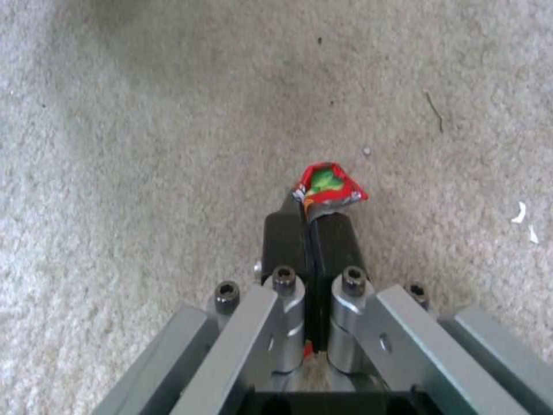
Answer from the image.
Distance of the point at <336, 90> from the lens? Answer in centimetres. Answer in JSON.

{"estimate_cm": 14.2}

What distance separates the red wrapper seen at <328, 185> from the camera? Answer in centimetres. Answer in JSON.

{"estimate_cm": 12.4}

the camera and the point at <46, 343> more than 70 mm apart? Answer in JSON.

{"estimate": true}

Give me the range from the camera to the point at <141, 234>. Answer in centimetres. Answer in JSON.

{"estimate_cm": 14.4}

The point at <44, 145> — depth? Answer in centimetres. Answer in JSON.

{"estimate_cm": 16.8}

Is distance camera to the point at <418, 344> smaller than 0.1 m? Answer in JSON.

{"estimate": true}

